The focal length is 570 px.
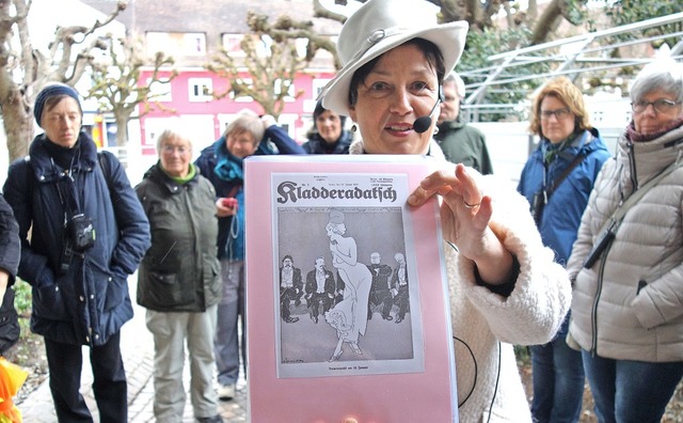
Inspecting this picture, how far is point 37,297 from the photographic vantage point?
9.48ft

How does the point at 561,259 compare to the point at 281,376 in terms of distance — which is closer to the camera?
the point at 281,376

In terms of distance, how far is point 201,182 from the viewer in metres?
3.61

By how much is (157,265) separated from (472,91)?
687 centimetres

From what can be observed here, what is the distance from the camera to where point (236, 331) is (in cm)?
403

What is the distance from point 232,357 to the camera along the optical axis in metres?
4.05

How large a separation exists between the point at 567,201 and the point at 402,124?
2135 mm

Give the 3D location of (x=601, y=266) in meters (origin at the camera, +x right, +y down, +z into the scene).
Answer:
(1.14, 0.24, 2.48)

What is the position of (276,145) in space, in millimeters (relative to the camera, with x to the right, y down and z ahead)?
(-452, -459, 3963)

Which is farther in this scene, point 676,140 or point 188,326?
point 188,326

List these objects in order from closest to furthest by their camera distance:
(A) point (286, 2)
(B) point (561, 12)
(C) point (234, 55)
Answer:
1. (B) point (561, 12)
2. (A) point (286, 2)
3. (C) point (234, 55)

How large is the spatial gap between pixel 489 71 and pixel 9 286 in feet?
24.9

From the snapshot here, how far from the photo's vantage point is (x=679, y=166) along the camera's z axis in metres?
2.29

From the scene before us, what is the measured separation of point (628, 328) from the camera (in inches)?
91.4

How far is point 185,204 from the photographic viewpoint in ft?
11.4

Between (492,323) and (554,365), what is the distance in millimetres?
2311

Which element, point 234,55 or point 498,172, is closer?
point 498,172

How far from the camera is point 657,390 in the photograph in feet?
7.57

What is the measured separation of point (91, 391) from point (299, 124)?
1892 cm

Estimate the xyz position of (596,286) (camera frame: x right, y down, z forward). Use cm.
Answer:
(113, 33, 251)

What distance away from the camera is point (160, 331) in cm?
347

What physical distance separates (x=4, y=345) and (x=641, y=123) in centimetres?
288

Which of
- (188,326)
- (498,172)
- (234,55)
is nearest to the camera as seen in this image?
(188,326)
